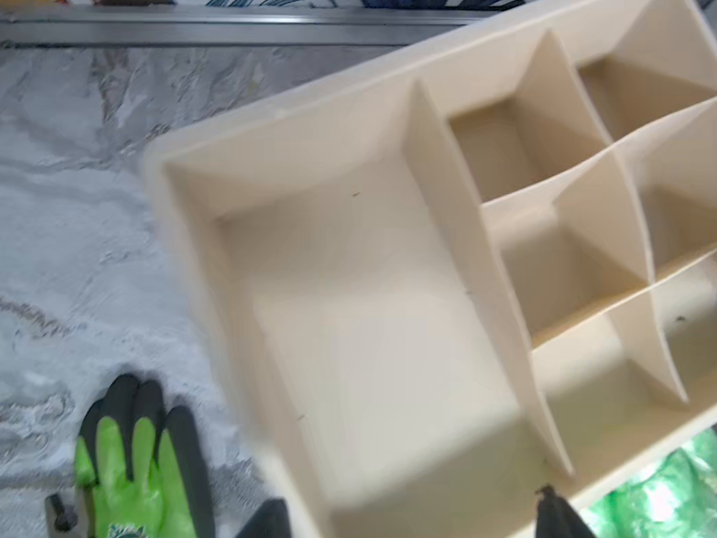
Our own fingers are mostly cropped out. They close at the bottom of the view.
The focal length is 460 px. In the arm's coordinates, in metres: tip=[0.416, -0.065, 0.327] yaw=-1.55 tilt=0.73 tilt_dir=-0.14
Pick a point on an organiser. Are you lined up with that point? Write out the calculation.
Organiser: pixel (374, 317)
Where the gripper would land if it went straight down: (387, 465)
Error right in the image ≈ -0.006 m
Error up in the image ≈ 0.053 m
Image right, in the arm's axes = (cos(yaw), sin(yaw)) = (cos(-1.55), sin(-1.55)) = (0.021, -1.000)
Image up, in the arm's axes = (-sin(yaw), cos(yaw)) = (1.000, 0.021)
Move = error right × image right + error up × image up = -0.006 × (0.021, -1.000) + 0.053 × (1.000, 0.021) = (0.053, 0.007) m
Target = tip + move = (0.416, -0.065) + (0.053, 0.007) = (0.469, -0.058) m
Length of the move = √(0.053² + 0.007²) = 0.053 m
Lined up (within 0.02 m)? 0.053 ≥ 0.02, so no
